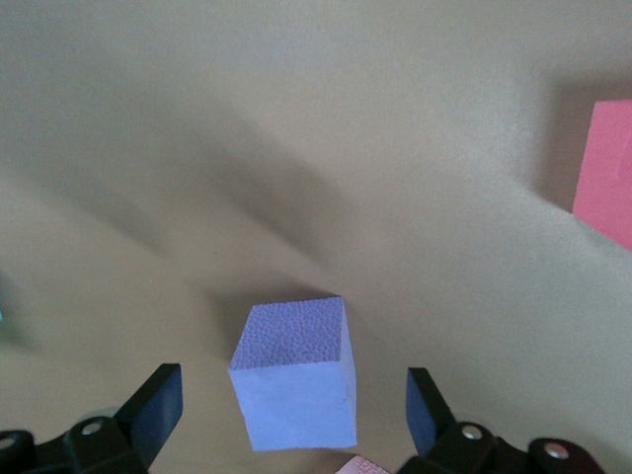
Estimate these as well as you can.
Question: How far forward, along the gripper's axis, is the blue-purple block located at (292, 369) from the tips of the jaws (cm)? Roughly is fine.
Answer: 3 cm

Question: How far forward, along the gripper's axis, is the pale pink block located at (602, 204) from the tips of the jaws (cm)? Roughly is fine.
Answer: 3 cm

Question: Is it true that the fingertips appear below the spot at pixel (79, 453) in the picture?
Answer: no

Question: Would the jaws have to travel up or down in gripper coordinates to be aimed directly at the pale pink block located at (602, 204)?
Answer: up

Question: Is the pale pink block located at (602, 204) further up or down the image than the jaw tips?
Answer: up

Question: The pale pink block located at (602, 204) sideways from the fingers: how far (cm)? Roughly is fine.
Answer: right by 15 cm

